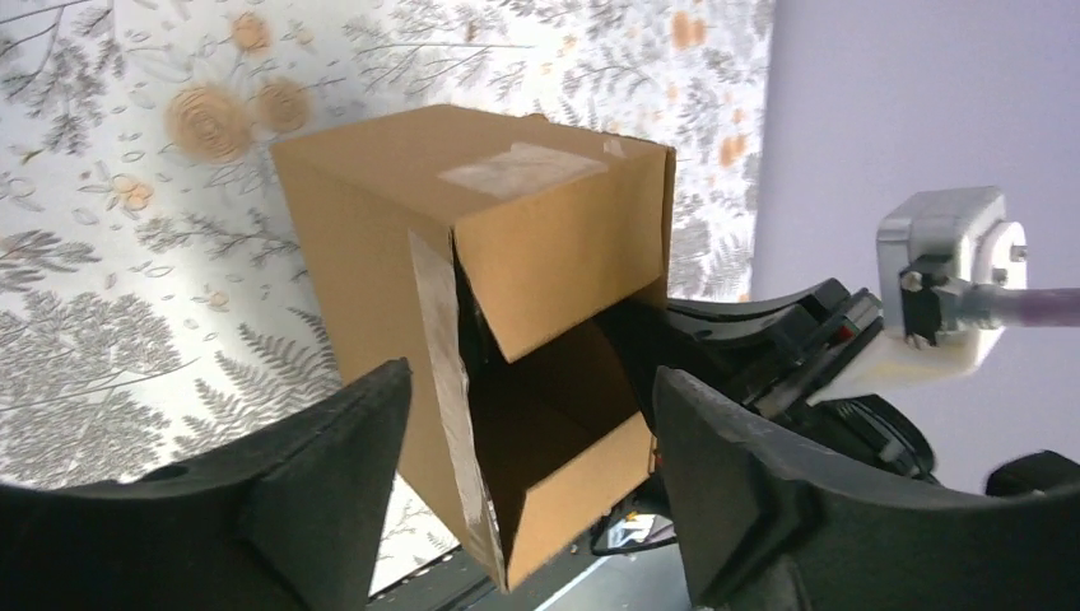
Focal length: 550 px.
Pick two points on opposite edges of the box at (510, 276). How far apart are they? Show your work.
Actual size: about 23.2 cm
Edge pixels: (458, 108), (588, 525)
Size in the image = sqrt((588 - 458)^2 + (525 - 108)^2) = 437 px
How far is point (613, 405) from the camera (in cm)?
30.0
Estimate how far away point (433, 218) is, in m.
0.177
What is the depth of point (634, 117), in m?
0.561
